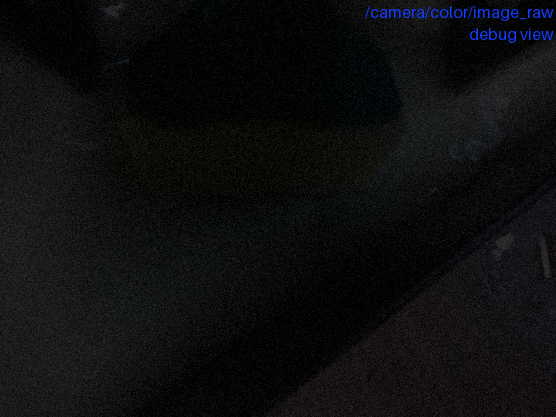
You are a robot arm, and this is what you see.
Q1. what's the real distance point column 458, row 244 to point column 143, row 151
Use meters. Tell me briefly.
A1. Around 0.073 meters.

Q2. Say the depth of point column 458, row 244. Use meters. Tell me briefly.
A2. Roughly 0.087 meters.

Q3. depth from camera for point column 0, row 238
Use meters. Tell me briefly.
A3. About 0.081 meters.

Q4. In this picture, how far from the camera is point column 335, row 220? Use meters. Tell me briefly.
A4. Close to 0.084 meters.

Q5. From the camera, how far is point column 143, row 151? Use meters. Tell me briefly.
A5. Estimated at 0.076 meters.

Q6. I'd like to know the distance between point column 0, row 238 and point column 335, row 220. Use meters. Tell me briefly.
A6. ~0.074 meters

